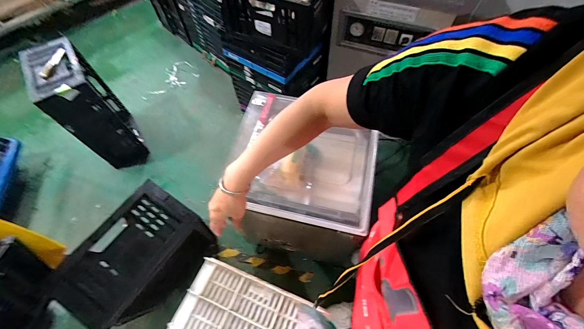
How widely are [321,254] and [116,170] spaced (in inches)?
48.23

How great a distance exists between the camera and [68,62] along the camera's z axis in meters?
1.207

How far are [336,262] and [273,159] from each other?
37.51 inches

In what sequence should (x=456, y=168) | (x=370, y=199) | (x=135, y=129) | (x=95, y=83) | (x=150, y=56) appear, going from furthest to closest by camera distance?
(x=150, y=56) > (x=135, y=129) > (x=95, y=83) > (x=370, y=199) > (x=456, y=168)

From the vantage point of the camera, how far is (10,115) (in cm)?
194.3

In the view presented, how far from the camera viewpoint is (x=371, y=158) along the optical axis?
795 mm

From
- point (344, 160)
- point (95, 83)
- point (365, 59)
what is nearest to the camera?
point (344, 160)

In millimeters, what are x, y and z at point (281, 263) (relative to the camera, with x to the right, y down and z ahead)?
(-51, 481, 1270)

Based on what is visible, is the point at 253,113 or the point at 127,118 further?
the point at 127,118

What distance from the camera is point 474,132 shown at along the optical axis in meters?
0.198

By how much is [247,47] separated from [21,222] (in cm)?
154.1

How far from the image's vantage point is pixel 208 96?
1.744 m

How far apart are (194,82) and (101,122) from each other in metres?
0.666

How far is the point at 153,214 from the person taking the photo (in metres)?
0.823

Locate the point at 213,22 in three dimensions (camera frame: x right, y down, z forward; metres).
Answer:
(-0.457, -0.827, 1.521)

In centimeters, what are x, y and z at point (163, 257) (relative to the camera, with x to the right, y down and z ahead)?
(-39.8, 28.7, 81.0)

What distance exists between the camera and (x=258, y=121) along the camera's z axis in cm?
90.2

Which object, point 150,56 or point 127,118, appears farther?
point 150,56

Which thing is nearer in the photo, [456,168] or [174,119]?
[456,168]

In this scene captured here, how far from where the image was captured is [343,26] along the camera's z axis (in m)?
1.106

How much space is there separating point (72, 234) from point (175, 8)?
59.29 inches

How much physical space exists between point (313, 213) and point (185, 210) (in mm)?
419

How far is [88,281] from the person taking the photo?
2.400 ft
